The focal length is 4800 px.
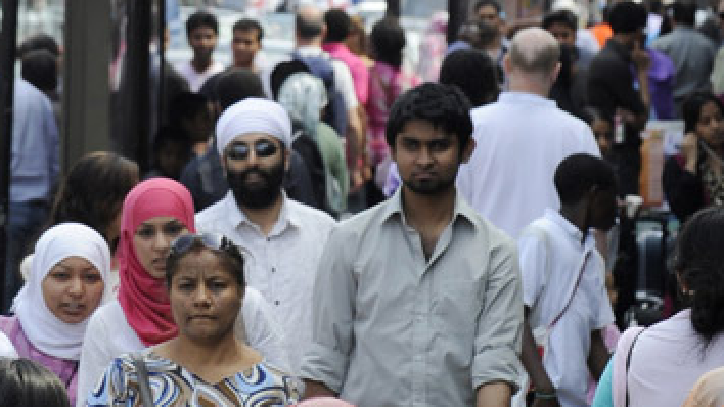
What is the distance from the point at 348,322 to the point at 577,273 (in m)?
2.44

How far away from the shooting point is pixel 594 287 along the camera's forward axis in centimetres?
1598

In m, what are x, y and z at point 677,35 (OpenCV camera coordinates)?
(2.58, -1.37, 39.20)

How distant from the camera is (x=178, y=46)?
188ft

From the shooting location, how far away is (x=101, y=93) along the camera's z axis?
23626 millimetres

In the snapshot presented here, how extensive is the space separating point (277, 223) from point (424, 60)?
34.4 meters

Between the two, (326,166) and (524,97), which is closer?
(524,97)

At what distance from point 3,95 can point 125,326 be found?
1038cm

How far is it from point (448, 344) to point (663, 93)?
24.5 metres

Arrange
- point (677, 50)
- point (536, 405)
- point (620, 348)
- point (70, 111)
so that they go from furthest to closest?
point (677, 50) > point (70, 111) > point (536, 405) > point (620, 348)

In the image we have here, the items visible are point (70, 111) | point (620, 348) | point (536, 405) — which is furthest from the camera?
point (70, 111)

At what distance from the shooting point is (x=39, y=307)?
13.9m

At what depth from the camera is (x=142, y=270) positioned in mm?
13560

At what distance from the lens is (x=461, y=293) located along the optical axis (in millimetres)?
13328

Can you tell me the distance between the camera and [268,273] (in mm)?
15561

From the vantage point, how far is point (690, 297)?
1168 centimetres

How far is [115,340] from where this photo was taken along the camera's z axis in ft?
42.6

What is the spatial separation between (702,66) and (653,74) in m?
1.52

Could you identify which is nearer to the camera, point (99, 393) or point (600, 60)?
point (99, 393)

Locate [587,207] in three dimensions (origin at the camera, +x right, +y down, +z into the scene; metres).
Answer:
(0.77, 0.01, 16.28)

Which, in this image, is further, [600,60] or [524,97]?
[600,60]

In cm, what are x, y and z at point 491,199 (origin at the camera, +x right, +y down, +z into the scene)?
(52, -2, 1938)

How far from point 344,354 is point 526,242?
7.95 feet
